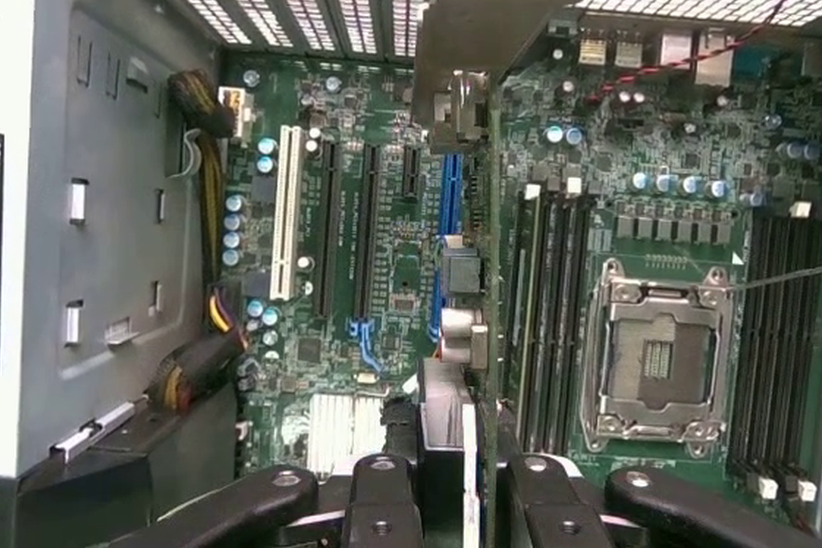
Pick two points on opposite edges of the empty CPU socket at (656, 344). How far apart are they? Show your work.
Real size: about 8.3 cm
Endpoints: (650, 439), (661, 282)
Size in pixels = sqrt((661 - 650)^2 + (439 - 282)^2) = 157 px
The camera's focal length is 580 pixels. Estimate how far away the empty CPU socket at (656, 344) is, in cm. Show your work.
Distance from the camera = focal length * real size / size in pixels = 580 * 8.3 / 157 = 30.7 cm
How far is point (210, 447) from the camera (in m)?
0.25
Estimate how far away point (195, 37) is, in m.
0.26
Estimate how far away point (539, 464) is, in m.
0.11
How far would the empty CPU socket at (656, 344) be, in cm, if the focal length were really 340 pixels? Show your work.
Distance from the camera = focal length * real size / size in pixels = 340 * 8.3 / 157 = 18.0 cm
